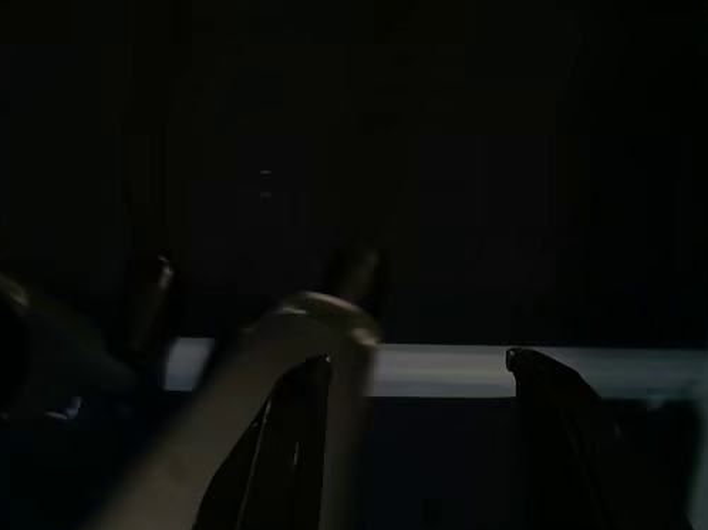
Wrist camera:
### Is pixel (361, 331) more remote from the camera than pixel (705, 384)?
no

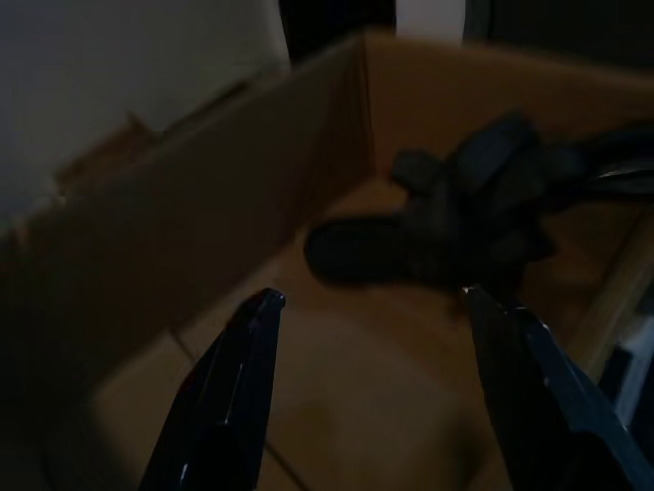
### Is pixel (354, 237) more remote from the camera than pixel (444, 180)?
yes

